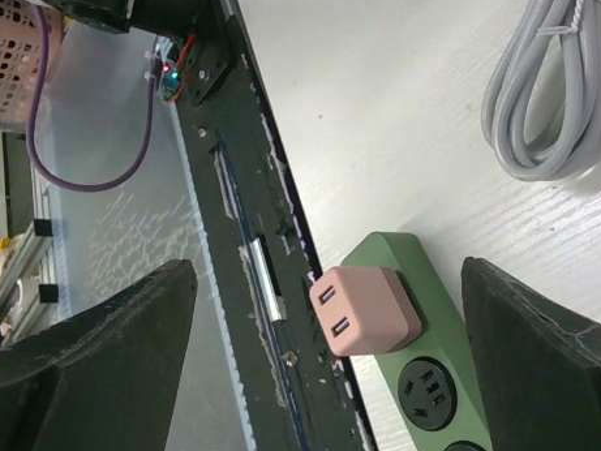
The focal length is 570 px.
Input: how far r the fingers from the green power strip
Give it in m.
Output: 0.169
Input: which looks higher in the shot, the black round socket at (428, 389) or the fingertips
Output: The fingertips.
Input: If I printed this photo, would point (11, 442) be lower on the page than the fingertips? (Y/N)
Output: Y.
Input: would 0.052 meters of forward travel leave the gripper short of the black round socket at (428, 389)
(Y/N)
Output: N.
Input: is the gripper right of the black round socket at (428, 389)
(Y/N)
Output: N.
